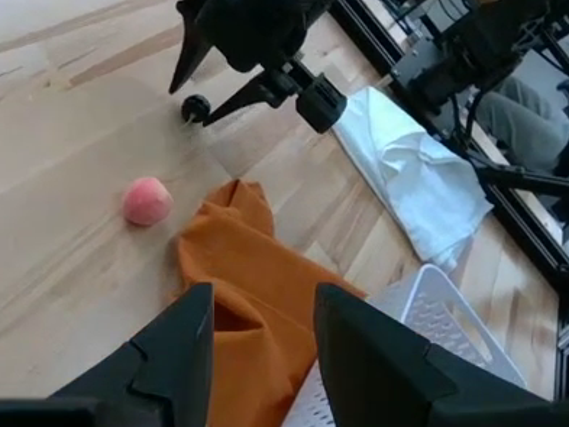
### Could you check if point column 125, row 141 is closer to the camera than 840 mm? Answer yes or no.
Yes.

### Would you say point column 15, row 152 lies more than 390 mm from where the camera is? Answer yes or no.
No.

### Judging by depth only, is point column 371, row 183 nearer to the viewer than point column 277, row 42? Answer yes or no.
No.

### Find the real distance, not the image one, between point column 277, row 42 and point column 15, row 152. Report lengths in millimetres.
182

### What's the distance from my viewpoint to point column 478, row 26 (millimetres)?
620

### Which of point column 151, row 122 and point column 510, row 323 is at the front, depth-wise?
point column 151, row 122

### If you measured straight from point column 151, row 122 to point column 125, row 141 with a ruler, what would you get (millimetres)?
35

